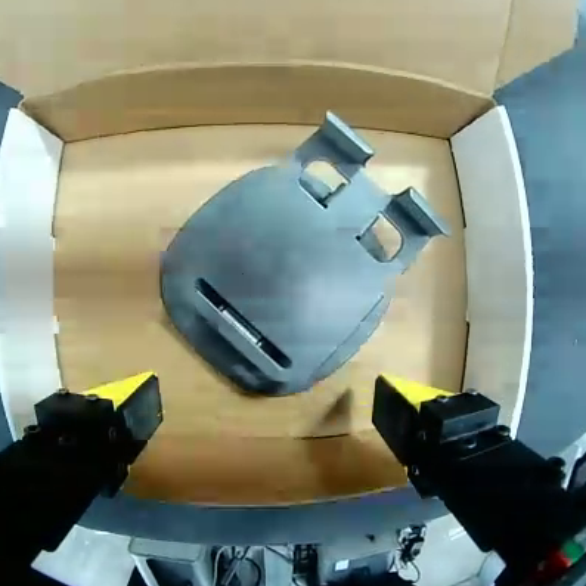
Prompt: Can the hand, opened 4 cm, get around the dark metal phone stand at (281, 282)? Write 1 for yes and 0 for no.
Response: 0

